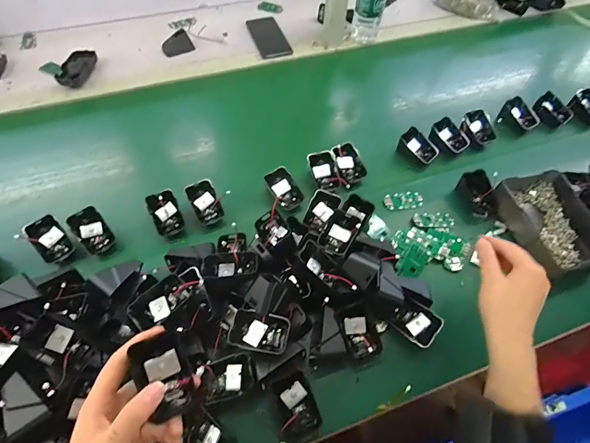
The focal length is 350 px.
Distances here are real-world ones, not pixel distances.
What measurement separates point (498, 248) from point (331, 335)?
0.227 meters

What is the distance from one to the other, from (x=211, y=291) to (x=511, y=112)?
0.665 metres

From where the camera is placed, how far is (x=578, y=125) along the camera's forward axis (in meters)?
0.700

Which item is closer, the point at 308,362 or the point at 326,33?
the point at 308,362

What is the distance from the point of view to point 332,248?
49.5 cm

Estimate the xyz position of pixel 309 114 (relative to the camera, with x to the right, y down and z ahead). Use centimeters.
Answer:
(3.0, -22.3, 73.0)

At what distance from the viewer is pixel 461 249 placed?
0.527 m

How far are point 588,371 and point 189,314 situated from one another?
83.0cm

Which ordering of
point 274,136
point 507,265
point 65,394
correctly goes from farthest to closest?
point 274,136, point 507,265, point 65,394

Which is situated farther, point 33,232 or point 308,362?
point 33,232

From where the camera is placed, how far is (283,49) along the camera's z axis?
0.823 m

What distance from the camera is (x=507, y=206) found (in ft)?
1.795

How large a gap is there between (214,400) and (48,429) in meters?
0.167

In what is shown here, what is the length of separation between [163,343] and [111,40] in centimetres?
79.2

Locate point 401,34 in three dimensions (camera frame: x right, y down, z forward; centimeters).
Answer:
(26.4, -46.4, 86.9)

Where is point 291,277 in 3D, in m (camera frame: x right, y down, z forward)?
(-0.005, 0.078, 0.484)

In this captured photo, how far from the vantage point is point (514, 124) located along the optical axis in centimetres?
69.6

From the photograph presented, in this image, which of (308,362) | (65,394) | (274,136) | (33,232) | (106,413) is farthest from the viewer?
(274,136)

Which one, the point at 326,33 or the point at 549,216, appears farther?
the point at 326,33

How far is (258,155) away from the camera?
29.67 inches

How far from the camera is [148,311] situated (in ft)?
1.393

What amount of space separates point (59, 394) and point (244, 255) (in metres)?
0.241

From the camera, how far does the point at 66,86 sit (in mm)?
713
